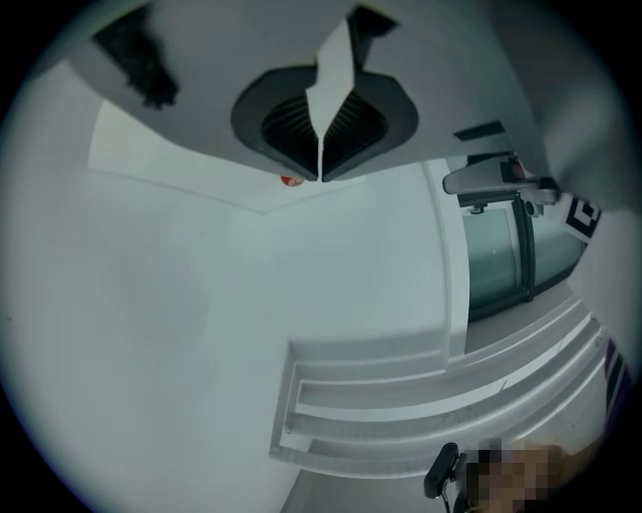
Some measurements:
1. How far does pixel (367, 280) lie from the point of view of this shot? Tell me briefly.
The range from the camera to pixel (367, 280) is 73.9 centimetres.
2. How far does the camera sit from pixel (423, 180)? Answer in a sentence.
From the look of it, pixel (423, 180) is 62.1 centimetres from the camera.
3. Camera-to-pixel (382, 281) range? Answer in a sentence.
Relative to the camera, pixel (382, 281) sits at a depth of 71.7 centimetres.
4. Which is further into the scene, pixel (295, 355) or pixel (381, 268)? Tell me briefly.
For pixel (295, 355) versus pixel (381, 268), the deeper object is pixel (295, 355).
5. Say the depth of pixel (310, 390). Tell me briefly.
Pixel (310, 390) sits 87.7 centimetres from the camera.
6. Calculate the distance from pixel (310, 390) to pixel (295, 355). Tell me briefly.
Pixel (310, 390) and pixel (295, 355) sit about 32.0 centimetres from each other.
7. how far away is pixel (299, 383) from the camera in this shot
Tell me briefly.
The depth of pixel (299, 383) is 85.6 centimetres.
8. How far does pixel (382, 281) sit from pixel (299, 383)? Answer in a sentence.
Measured point to point, pixel (299, 383) and pixel (382, 281) are 88.7 centimetres apart.
